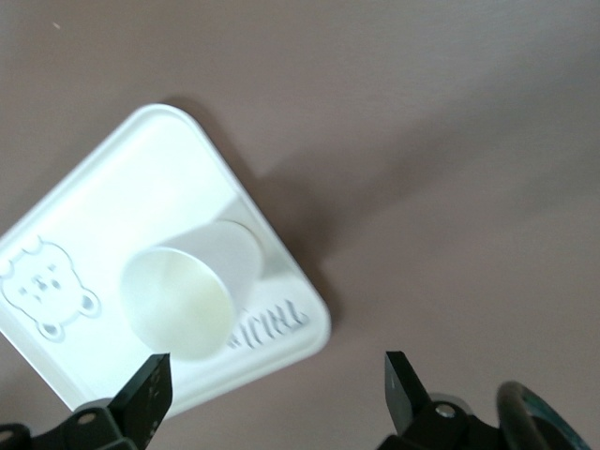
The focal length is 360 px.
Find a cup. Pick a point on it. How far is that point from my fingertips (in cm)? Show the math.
Where the fingertips would meet: at (278, 358), depth ~ 16.4 cm
Cup: at (178, 321), depth ~ 21.4 cm
Ahead = object depth - fingertip depth = 21.4 - 16.4 = 5.0 cm
Right of the fingertips ~ -6.2 cm
Down from the fingertips ~ -0.4 cm
Straight-line distance = sqrt(ahead**2 + right**2 + down**2) = sqrt(5.0**2 + (-6.2)**2 + (-0.4)**2) = 8.0 cm
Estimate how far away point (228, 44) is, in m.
0.235
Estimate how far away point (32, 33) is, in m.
0.262
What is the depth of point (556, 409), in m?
0.265
